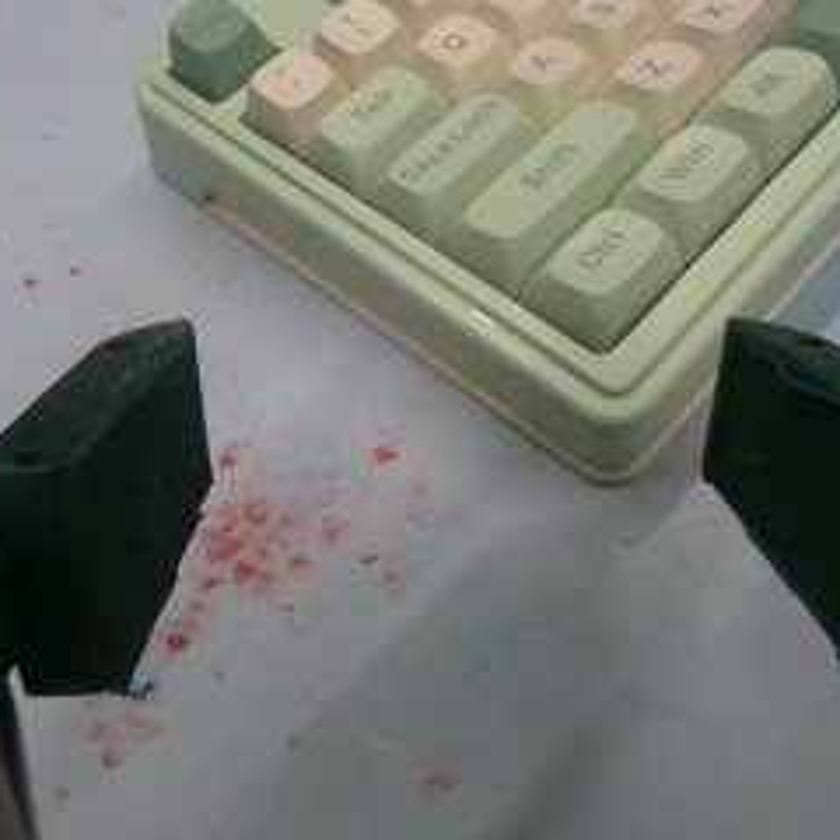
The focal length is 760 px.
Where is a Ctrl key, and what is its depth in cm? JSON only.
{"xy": [614, 271], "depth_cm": 12.0}
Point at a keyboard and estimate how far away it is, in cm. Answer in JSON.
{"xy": [561, 180], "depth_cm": 13.0}
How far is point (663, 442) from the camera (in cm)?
13.1
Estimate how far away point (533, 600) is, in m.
0.126
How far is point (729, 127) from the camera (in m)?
0.133
